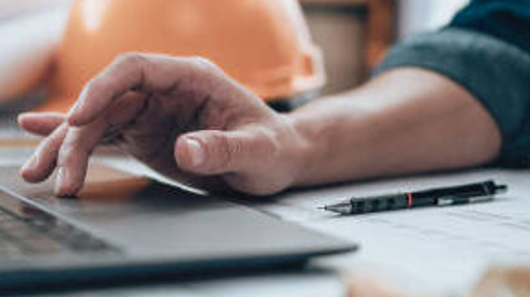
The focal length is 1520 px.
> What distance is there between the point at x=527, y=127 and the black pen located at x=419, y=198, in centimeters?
25.9 cm
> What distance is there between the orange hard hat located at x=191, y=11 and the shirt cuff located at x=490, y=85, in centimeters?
28.2 cm
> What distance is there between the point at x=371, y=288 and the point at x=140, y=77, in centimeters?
32.7 cm
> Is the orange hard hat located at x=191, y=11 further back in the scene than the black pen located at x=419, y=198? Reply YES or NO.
YES
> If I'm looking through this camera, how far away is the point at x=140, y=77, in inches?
41.2 in
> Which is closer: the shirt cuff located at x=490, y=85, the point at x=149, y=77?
the point at x=149, y=77
